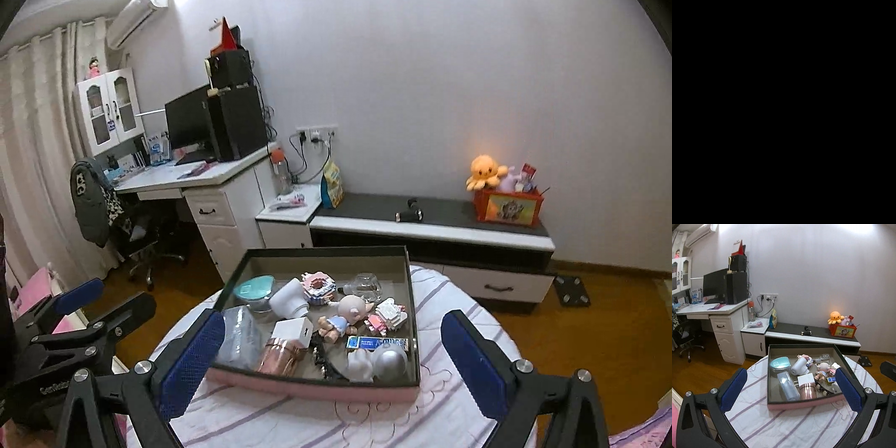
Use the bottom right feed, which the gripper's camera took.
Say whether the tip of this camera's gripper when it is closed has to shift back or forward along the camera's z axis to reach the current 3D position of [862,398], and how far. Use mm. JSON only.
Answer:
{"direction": "back", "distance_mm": 78}

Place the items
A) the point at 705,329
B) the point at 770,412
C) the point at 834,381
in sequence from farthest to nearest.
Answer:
the point at 705,329
the point at 834,381
the point at 770,412

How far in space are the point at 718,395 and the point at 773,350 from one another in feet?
1.162

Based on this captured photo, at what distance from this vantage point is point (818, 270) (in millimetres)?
1060

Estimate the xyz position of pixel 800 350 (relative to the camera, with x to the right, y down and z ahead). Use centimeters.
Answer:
(6.7, 5.8, 42.6)

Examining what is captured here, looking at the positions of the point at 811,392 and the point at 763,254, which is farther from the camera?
the point at 763,254

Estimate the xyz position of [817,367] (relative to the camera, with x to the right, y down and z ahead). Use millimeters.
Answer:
(115, 109, 342)

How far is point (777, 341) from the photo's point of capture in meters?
1.196

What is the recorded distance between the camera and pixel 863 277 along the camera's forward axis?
95.2cm

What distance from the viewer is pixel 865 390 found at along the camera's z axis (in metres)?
0.058

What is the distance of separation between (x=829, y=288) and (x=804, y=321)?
0.566 meters

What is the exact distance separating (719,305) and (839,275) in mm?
1506

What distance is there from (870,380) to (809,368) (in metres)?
0.280

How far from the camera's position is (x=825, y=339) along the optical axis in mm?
1139

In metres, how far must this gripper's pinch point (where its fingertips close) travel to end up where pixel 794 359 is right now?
0.298

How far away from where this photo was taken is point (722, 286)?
3.762 feet

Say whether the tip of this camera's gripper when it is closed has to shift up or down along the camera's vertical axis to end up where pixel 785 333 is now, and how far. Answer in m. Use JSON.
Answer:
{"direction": "up", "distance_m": 0.061}

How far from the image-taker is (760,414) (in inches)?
8.80

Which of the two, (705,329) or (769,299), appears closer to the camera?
(769,299)

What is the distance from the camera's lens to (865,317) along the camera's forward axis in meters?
1.227

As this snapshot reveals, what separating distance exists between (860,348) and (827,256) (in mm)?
1541

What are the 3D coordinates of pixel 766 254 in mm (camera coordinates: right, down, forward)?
(-242, -1015, 1031)

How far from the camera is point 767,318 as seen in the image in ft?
4.721

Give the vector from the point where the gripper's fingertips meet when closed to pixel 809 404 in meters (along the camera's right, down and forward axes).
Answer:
(0.058, 0.143, 0.101)

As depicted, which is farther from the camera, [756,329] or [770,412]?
[756,329]

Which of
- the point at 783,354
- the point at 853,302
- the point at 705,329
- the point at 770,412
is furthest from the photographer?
the point at 705,329

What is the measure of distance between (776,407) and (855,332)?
1.619 m
